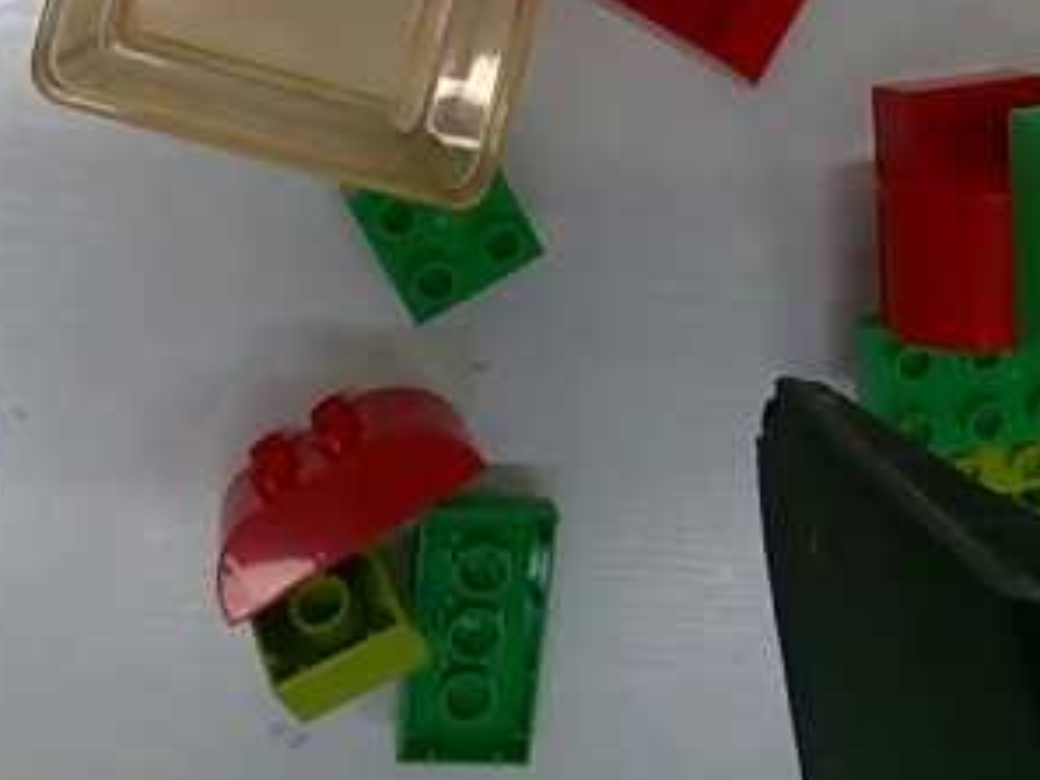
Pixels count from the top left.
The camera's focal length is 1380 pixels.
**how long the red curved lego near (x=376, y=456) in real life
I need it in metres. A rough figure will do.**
0.06 m

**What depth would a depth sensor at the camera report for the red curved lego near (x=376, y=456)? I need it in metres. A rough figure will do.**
0.28 m

